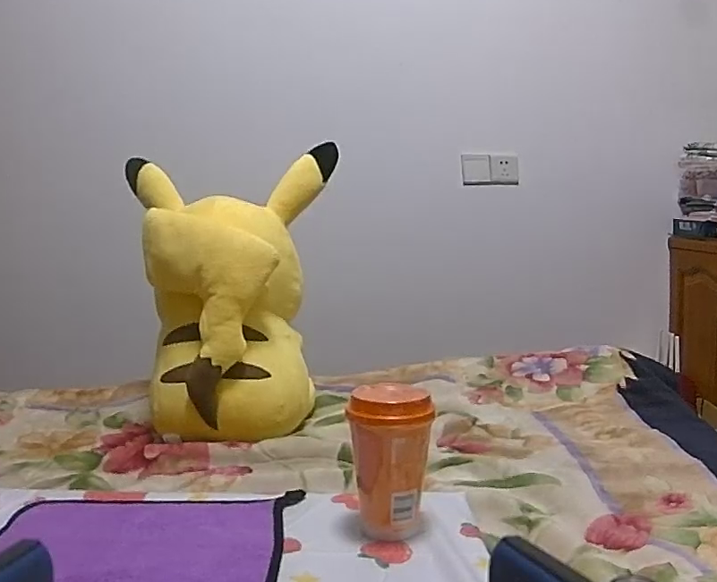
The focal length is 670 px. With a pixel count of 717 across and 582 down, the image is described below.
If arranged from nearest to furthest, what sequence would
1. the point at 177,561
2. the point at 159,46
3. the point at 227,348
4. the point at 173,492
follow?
the point at 177,561, the point at 173,492, the point at 227,348, the point at 159,46

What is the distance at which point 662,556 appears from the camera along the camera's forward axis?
544 mm

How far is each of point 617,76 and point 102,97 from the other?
1.57m

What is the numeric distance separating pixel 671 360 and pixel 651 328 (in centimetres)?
14.3

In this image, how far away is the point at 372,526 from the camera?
0.58 metres

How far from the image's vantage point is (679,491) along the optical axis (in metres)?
0.68

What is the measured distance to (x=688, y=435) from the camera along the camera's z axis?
85.7cm

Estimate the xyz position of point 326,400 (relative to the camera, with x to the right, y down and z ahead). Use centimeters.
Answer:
(-5.3, 18.1, 109.3)

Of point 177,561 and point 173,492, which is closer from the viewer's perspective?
point 177,561

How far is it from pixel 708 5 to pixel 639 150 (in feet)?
2.04

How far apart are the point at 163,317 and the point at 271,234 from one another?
0.21 metres

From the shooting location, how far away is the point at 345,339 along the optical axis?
1945mm

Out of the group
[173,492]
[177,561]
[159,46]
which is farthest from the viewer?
[159,46]

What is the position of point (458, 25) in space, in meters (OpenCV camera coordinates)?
(0.314, -0.805, 1.873)

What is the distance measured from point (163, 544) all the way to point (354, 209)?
1.44 meters

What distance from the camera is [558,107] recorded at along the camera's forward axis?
190.1cm

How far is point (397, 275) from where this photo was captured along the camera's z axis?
1.94 meters

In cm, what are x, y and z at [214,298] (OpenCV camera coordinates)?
(-19.2, 0.8, 87.5)

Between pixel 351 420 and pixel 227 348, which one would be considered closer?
pixel 351 420

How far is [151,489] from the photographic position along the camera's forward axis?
0.76 meters

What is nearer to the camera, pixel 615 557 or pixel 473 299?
pixel 615 557

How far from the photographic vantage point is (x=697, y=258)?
1769 mm

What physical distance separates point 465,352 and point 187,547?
4.891 feet
